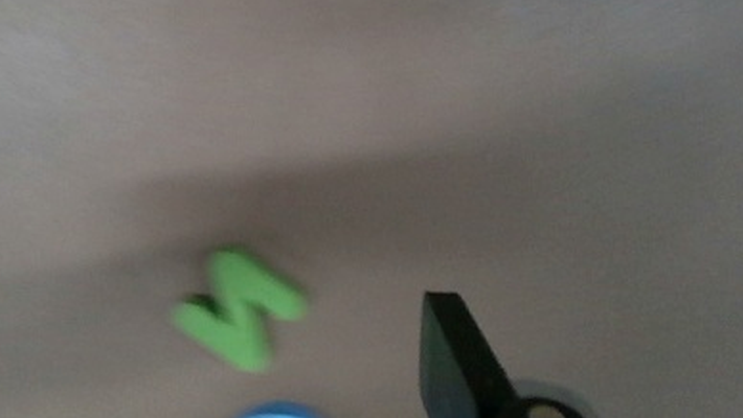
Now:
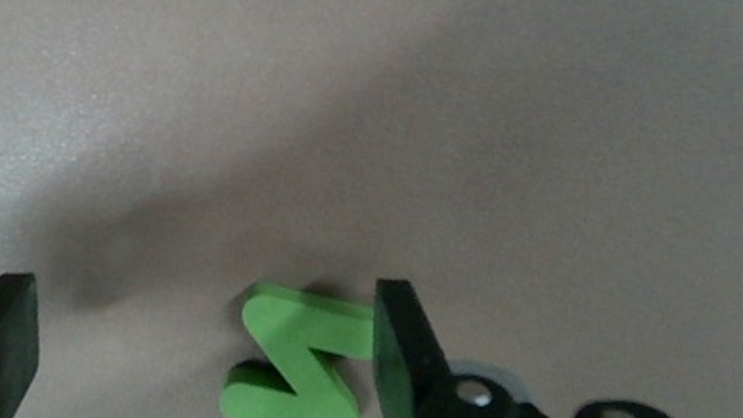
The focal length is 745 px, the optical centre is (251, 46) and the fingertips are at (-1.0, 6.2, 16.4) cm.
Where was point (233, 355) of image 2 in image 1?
[188, 284]
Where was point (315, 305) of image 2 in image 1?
[263, 273]
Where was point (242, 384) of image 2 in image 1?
[188, 304]
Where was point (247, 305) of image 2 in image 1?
[215, 256]
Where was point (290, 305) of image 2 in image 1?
[246, 266]
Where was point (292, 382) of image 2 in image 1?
[226, 316]
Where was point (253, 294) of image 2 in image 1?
[224, 250]
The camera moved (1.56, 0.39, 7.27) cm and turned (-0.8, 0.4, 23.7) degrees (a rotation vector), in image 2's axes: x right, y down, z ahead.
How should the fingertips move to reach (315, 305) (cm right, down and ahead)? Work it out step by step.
Match in image 1: (263, 273)
Lens distortion: small
With the camera's turn undone = (263, 273) rotated by (0.8, -0.4, -23.7) degrees = (346, 239)
Disparity in y = 239 − 305 = -66 px
Pixels from centre = 239 − 46 = 193 px
Depth = (focal length × move down − pixels from centre × move ahead) ÷ disparity = (745 × 0.39 − 193 × 7.27) ÷ (-66) = (290.55 − 1403.11) ÷ (-66) = -1112.56 ÷ (-66) = 16.9 cm
Right of the camera = (x − centre x) × depth ÷ focal length = (315 − 251) × 16.9 ÷ 745 = 1.5 cm
Down from the camera = (y − centre y) × depth ÷ focal length = (305 − 46) × 16.9 ÷ 745 = 5.9 cm
Offset = (right, down, depth) − fingertips = (1.5, 5.9, 16.9) − (-1.0, 6.2, 16.4) = (2.5, -0.3, 0.5) cm
Between the fingers? maybe
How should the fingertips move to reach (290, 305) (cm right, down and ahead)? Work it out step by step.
Match in image 1: (246, 266)
Lens distortion: small
With the camera's turn undone = (246, 266) rotated by (0.8, -0.4, -23.7) degrees = (327, 240)
Disparity in y = 240 − 305 = -65 px
Pixels from centre = 240 − 46 = 194 px
Depth = (focal length × move down − pixels from centre × move ahead) ÷ disparity = (745 × 0.39 − 194 × 7.27) ÷ (-65) = (290.55 − 1410.38) ÷ (-65) = -1119.83 ÷ (-65) = 17.2 cm
Right of the camera = (x − centre x) × depth ÷ focal length = (290 − 251) × 17.2 ÷ 745 = 0.9 cm
Down from the camera = (y − centre y) × depth ÷ focal length = (305 − 46) × 17.2 ÷ 745 = 6.0 cm
Offset = (right, down, depth) − fingertips = (0.9, 6.0, 17.2) − (-1.0, 6.2, 16.4) = (1.9, -0.2, 0.8) cm
Between the fingers? maybe
